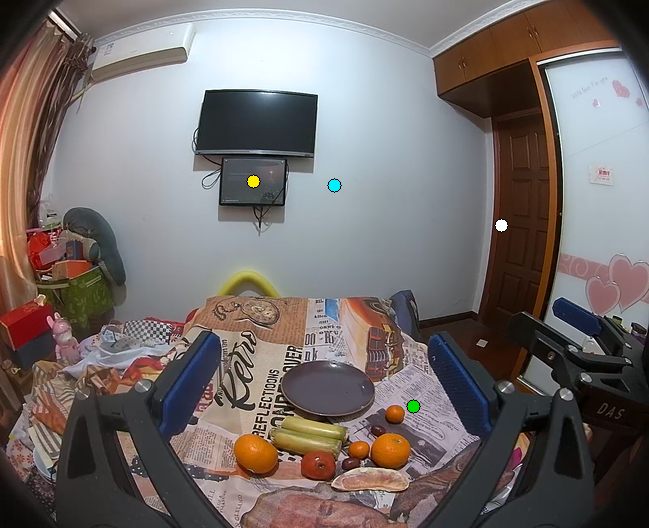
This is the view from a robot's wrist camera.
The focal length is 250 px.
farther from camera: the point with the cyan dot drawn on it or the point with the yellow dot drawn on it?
Measured from the camera, the farther of the point with the cyan dot drawn on it and the point with the yellow dot drawn on it is the point with the cyan dot drawn on it.

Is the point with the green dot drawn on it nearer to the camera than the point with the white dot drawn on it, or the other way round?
Measured from the camera, the closer of the point with the white dot drawn on it and the point with the green dot drawn on it is the point with the green dot drawn on it.

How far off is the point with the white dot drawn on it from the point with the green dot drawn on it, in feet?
Measured point to point, the point with the green dot drawn on it and the point with the white dot drawn on it are 6.9 feet apart.

